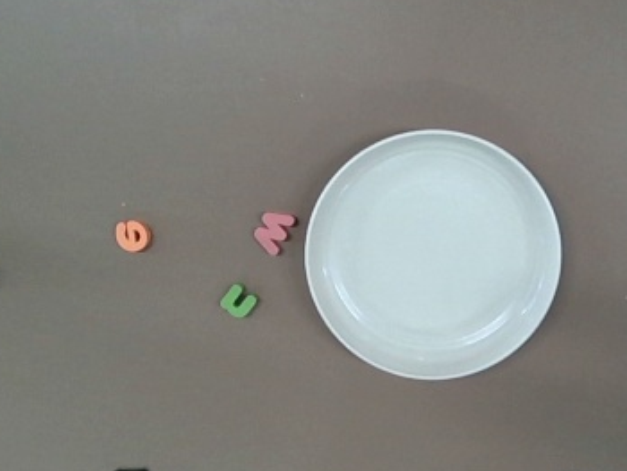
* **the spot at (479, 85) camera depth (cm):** 52
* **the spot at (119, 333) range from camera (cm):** 61
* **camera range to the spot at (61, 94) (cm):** 58
